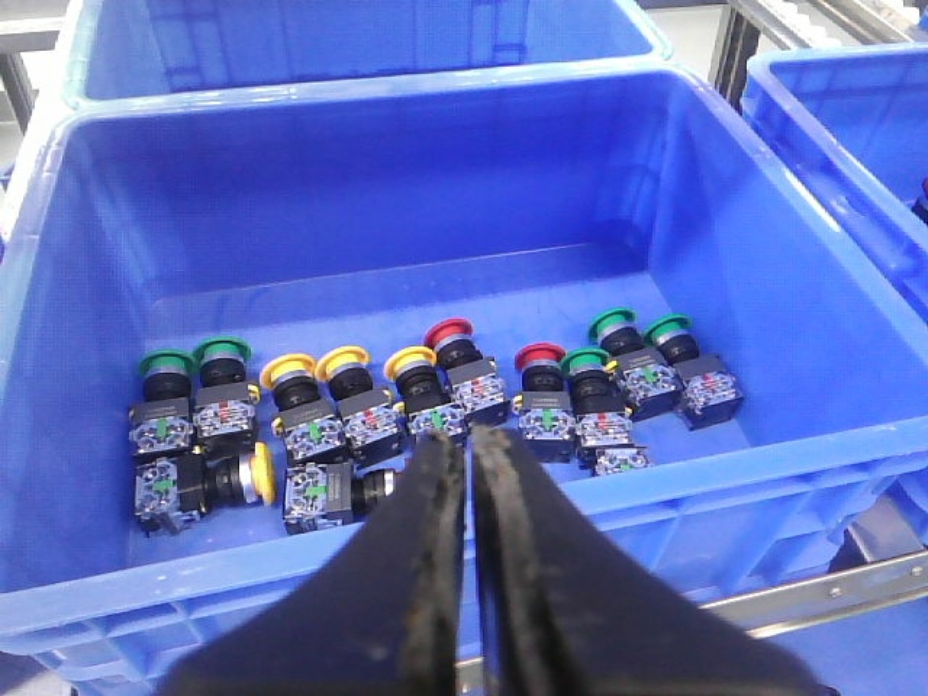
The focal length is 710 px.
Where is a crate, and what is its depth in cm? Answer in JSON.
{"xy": [137, 47], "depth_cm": 62.7}
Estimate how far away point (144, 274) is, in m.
0.520
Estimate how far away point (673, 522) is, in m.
0.307
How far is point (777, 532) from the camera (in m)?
0.342
